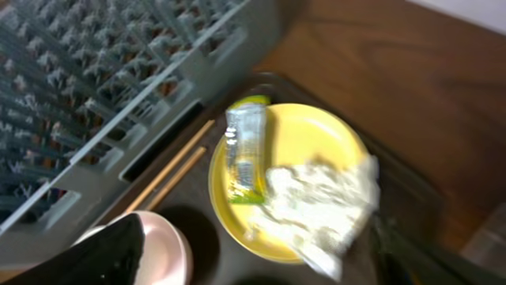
Side offset from my fingertips to the plate near [308, 134]? Something like 0.071 m right.
How far in front of the tool tip does the plate near [308, 134] sit along the gripper's pointing direction, ignoring sideways offset? 0.225 m.
